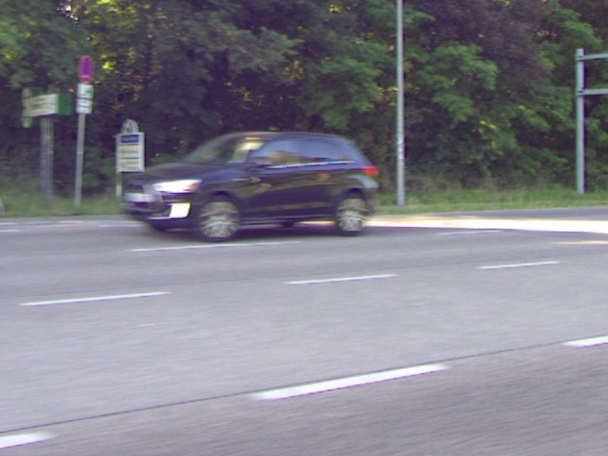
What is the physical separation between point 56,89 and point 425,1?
1181 centimetres

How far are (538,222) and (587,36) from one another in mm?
17098

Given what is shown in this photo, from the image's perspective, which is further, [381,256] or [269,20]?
[269,20]

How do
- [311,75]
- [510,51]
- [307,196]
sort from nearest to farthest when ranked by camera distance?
1. [307,196]
2. [311,75]
3. [510,51]

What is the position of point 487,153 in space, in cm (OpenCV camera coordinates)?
(585, -242, 3178)

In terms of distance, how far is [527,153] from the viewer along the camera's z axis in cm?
3271

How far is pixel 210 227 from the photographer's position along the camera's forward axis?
47.3 feet

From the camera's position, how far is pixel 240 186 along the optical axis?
44.9 feet

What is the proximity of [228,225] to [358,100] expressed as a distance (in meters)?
10.7

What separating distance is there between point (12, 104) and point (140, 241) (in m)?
12.2

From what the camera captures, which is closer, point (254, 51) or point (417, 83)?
point (254, 51)

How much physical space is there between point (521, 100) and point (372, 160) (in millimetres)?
16976

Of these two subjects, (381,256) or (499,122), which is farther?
(499,122)

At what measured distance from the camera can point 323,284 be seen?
9.28 meters

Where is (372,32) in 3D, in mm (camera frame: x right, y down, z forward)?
(1991, -5598, 27528)

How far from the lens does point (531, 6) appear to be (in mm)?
29798

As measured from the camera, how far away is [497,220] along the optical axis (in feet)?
57.8

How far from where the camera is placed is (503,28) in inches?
1109

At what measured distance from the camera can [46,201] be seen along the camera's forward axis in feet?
67.3

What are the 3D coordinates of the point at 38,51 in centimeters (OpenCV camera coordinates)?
(-699, -443, 2293)

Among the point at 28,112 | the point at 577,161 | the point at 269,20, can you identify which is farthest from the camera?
the point at 577,161

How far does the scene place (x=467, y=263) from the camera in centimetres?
1131

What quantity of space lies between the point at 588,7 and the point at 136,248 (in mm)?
27722
